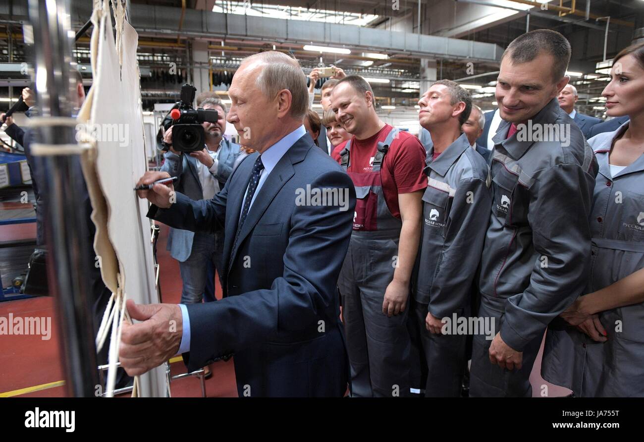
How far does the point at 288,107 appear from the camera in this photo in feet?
3.65

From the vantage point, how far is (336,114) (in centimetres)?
202

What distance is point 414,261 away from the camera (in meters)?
1.83

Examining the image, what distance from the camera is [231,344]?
2.56 ft

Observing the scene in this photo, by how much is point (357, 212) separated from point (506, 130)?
2.57 feet

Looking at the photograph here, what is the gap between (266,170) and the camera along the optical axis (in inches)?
46.4

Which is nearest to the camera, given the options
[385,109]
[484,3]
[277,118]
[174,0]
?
[277,118]

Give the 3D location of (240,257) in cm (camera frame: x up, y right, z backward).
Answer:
(-11, -24, -108)

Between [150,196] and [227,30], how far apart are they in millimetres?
6549

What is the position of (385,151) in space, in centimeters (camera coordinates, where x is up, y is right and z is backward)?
(36, 32, -186)

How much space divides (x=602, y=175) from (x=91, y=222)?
1.93m

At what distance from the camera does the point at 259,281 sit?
41.8 inches

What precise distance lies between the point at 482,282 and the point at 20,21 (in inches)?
295

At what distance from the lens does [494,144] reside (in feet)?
4.79

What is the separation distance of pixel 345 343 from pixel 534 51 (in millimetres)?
1215

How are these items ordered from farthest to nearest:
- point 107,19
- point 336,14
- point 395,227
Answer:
point 336,14, point 395,227, point 107,19

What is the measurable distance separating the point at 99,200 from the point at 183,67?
818 cm

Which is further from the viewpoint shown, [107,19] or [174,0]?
[174,0]

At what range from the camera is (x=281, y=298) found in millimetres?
846

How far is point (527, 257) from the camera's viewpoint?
1.35m

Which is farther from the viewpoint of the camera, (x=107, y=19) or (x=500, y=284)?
(x=500, y=284)

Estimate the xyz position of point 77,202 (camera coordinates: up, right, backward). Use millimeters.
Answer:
(20, -268, -396)

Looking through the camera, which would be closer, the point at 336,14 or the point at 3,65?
the point at 3,65
